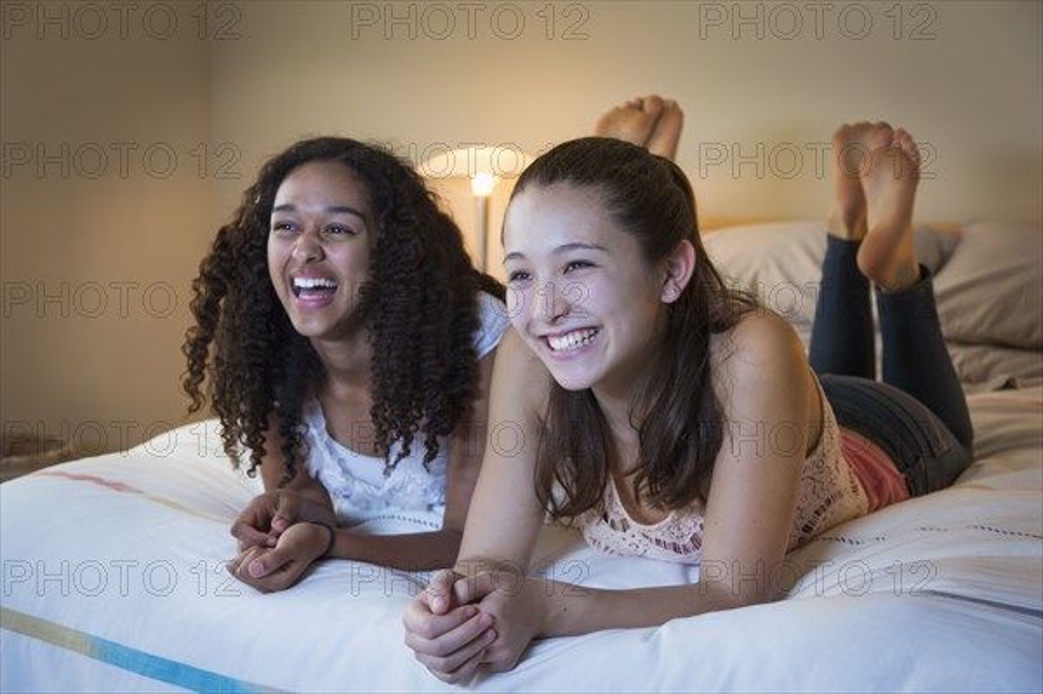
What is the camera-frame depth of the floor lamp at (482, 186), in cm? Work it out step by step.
Edge pixels: (523, 151), (476, 266)
Real span across the line of sight ≈ 31.8 cm
Apparent span = √((523 - 476)² + (266 - 151)²) = 124 px
Focal length ≈ 1110 px
Depth = focal length × real span / apparent span = 1110 × 31.8 / 124 = 284.7 cm
